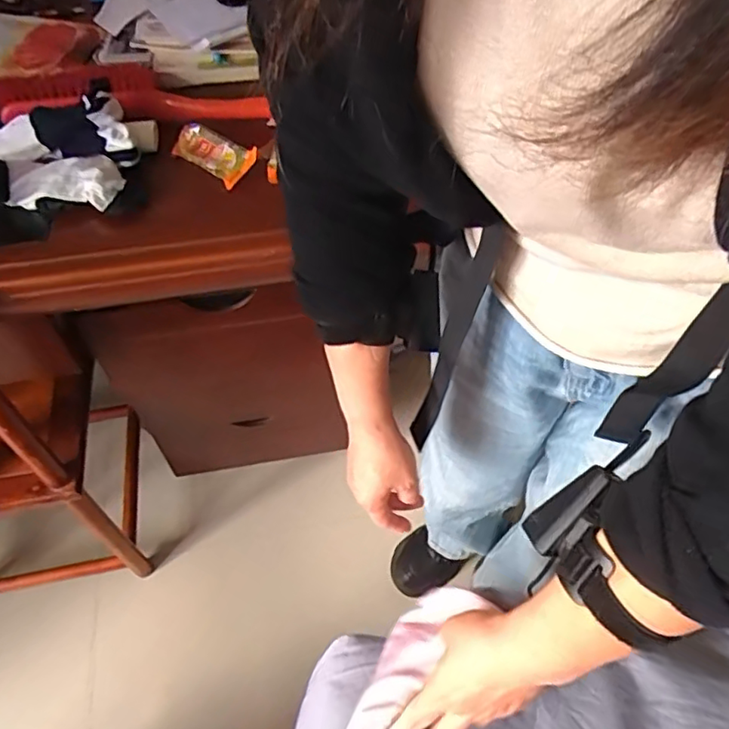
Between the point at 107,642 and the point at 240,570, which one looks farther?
the point at 240,570

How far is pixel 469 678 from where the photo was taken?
1.408ft

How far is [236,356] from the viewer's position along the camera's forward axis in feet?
3.013

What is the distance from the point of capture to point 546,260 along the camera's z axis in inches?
16.65

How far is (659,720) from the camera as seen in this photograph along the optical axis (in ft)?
1.697

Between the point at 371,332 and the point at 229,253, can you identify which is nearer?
the point at 371,332

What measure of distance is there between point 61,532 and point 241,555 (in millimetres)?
396

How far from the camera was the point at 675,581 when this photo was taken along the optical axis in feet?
0.959

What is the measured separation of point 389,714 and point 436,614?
0.092m

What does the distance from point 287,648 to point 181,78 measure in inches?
43.17

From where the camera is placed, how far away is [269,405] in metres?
1.080

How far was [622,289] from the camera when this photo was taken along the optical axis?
388 millimetres

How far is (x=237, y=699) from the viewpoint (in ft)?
3.859

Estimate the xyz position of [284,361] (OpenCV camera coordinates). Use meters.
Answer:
(-0.133, -0.006, 0.986)

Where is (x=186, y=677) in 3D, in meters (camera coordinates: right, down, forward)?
(-0.345, 0.605, 1.143)

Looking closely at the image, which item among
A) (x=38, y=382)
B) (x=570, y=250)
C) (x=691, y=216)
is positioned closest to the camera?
(x=691, y=216)

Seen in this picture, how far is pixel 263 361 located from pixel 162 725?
71.4 cm

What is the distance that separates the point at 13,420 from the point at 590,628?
2.262ft

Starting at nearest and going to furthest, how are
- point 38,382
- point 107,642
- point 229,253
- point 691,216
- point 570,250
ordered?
point 691,216, point 570,250, point 229,253, point 38,382, point 107,642

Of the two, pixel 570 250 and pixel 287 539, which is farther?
pixel 287 539

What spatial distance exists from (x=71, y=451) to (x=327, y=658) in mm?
481

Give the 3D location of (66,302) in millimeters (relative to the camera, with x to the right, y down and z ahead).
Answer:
(-310, -64, 616)

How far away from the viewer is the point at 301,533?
134.5 centimetres
